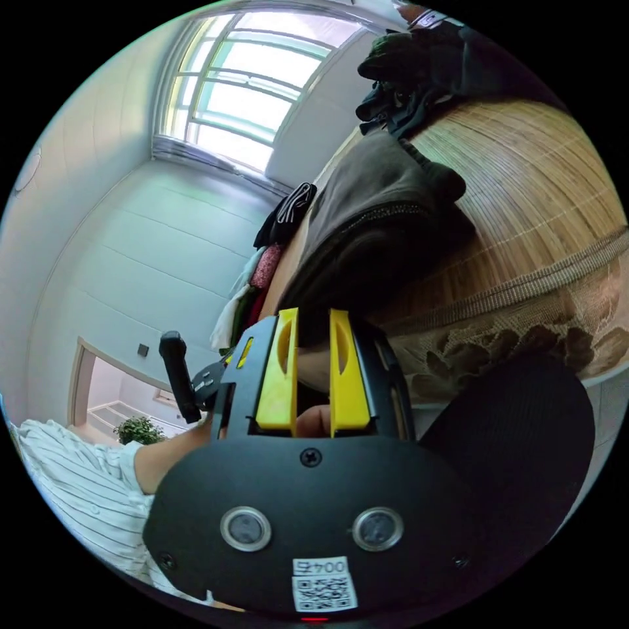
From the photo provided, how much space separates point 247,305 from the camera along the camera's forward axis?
3.497 feet

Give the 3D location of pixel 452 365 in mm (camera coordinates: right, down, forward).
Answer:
(131, 44, 145)

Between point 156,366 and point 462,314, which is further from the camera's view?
point 156,366

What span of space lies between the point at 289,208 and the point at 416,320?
1.101 meters

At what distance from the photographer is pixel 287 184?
2.292m

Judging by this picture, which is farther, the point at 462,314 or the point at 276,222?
the point at 276,222

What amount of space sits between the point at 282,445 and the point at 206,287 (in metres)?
2.243

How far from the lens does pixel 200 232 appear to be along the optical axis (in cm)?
193.5

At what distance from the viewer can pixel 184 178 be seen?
6.142 feet

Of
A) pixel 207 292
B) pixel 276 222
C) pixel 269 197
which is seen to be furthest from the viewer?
pixel 269 197

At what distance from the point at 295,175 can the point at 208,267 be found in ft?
5.725

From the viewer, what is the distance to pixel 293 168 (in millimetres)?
2009

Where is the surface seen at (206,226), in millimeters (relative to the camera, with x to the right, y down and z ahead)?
(-1461, -1238, 1989)

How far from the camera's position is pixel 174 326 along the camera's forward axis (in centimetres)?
160.1

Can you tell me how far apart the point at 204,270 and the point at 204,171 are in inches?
73.46

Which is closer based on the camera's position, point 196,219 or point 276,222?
point 276,222

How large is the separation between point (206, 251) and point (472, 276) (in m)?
2.492

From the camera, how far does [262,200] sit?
2.472 meters

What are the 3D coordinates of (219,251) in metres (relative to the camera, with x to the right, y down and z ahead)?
(-1.222, -0.863, 2.027)

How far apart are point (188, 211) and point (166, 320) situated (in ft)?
5.013

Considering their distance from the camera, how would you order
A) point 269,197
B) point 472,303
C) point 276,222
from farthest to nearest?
1. point 269,197
2. point 276,222
3. point 472,303

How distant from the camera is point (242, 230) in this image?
223.4 centimetres

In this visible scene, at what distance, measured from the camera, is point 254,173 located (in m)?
2.147
